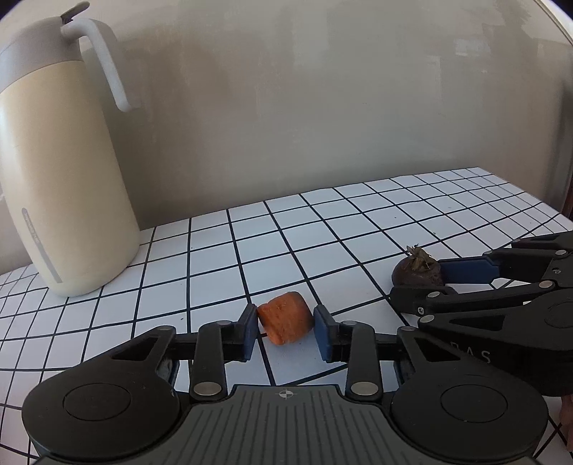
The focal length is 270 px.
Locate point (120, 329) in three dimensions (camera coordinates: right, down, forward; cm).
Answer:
(-13.1, 6.5, 17.5)

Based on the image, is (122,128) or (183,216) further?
(183,216)

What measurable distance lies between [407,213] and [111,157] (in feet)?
1.043

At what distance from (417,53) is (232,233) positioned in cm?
38.6

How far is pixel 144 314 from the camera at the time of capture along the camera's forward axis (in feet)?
0.614

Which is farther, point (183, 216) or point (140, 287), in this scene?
point (183, 216)

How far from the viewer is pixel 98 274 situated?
8.16 inches

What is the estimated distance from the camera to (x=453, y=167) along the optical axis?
42.2cm

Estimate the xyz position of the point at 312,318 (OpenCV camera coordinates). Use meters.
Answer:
(0.015, 0.040, 0.147)

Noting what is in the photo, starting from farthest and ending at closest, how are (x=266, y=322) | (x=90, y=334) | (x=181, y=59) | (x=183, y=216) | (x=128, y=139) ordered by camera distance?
(x=183, y=216) > (x=128, y=139) > (x=181, y=59) > (x=90, y=334) > (x=266, y=322)

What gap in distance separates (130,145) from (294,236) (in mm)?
233

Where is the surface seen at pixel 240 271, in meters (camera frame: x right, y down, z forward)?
(-0.039, 0.021, 0.224)

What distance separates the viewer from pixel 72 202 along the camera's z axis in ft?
0.560

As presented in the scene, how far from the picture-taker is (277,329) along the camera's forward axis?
140 mm

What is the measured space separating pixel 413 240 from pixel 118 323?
0.272 metres

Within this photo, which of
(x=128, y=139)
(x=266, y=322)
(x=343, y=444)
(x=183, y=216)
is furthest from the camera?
(x=183, y=216)

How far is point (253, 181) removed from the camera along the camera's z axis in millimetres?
345

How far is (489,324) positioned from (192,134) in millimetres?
334

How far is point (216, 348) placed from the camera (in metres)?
0.082

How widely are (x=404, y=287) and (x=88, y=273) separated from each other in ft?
0.868

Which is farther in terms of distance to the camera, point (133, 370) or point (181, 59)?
point (181, 59)

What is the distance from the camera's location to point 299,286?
0.667ft

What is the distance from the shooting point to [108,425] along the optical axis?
3.9cm
